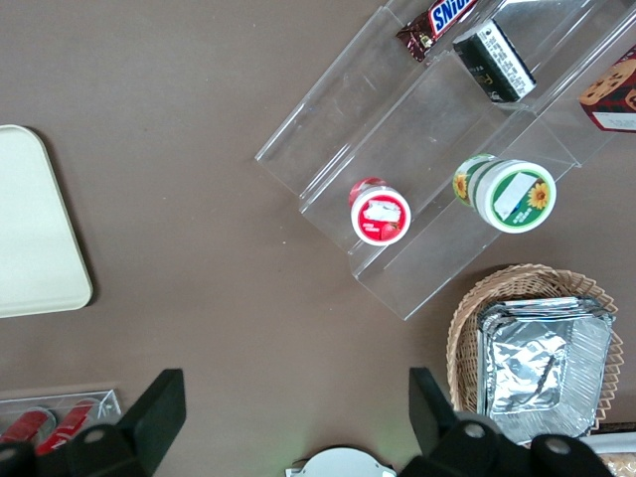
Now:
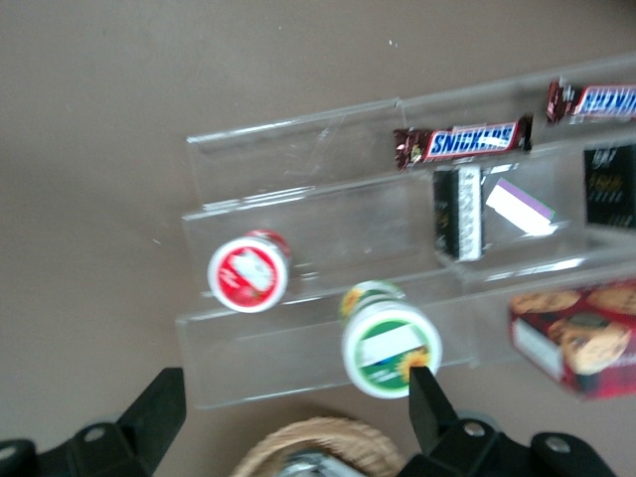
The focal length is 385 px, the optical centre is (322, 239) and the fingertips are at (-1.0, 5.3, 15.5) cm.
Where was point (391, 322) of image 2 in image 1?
[505, 179]
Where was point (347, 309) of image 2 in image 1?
[463, 193]
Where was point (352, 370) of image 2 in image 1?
[499, 226]
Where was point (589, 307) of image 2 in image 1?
out of view
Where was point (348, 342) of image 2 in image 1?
[484, 212]
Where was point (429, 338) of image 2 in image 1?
[538, 171]
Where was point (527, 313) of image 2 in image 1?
[600, 100]
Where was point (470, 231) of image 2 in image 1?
[514, 71]
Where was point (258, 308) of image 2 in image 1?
[402, 233]
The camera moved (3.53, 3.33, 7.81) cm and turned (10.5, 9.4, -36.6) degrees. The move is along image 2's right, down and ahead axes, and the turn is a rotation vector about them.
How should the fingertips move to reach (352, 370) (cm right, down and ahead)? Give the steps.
Match in image 1: (499, 226)
Lens distortion: small
Corrected for the turn = (499, 226) rotated by (-10.5, -9.4, 36.6) degrees = (388, 378)
Disparity in x = 388 - 352 = 36 px
Pixels from centre = 388 - 322 = 66 px
Depth = (focal length * move right - pixels from centre * move ahead) / disparity = (385 * 3.53 - 66 * 7.81) / 36 = (1359.05 - 515.46) / 36 = 843.59 / 36 = 23.4 cm
Right of the camera = (x - centre x) * depth / focal length = (352 - 322) * 23.4 / 385 = 1.8 cm
Down from the camera = (y - centre y) * depth / focal length = (370 - 239) * 23.4 / 385 = 8.0 cm
From the fingertips = (right, down, depth) - fingertips = (1.8, 8.0, 23.4) - (-1.0, 5.3, 15.5) = (2.8, 2.7, 7.9) cm
Between the fingers? no
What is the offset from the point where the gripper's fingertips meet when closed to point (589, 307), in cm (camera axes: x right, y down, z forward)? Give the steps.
Match in image 1: out of view, so can't triangulate
Depth: about 26.1 cm
Right of the camera: about 18.4 cm
Down from the camera: about 4.7 cm
From the fingertips = (right, down, depth) - fingertips = (18.4, 4.7, 26.1) - (-1.0, 5.3, 15.5) = (19.4, -0.6, 10.6) cm
Between the fingers? no
